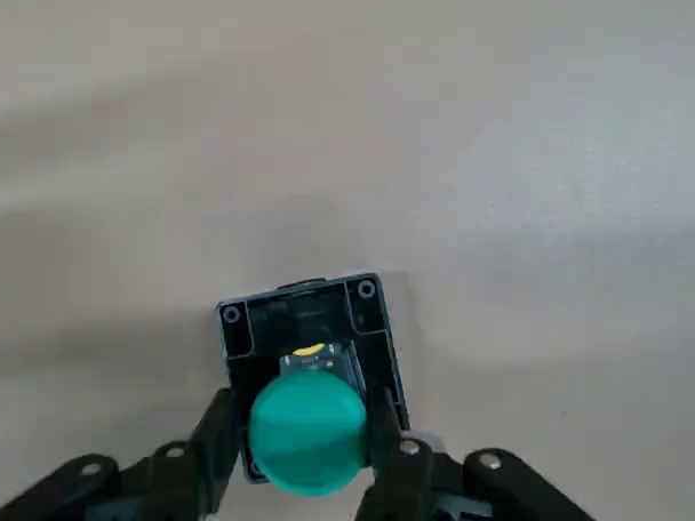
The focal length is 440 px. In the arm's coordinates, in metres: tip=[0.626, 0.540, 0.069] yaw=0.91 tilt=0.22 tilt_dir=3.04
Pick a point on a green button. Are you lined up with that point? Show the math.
Green button: at (308, 433)
Spot straight below the gripper: (306, 403)
Offset right in the picture ~ 0.003 m
Offset up in the picture ~ -0.005 m
Picture right, in the arm's axes = (cos(yaw), sin(yaw)) = (cos(0.91), sin(0.91)) = (0.614, 0.790)
Picture up, in the arm's axes = (-sin(yaw), cos(yaw)) = (-0.790, 0.614)
Move = offset right * picture right + offset up * picture up = 0.003 * (0.614, 0.790) + (-0.005) * (-0.790, 0.614) = (0.006, -0.001) m
Goal = tip + move = (0.626, 0.540) + (0.006, -0.001) = (0.632, 0.539) m
Distance to move = sqrt(0.006**2 + (-0.001)**2) = 0.006 m
Lined up (within 0.02 m)? 0.006 < 0.02, so yes
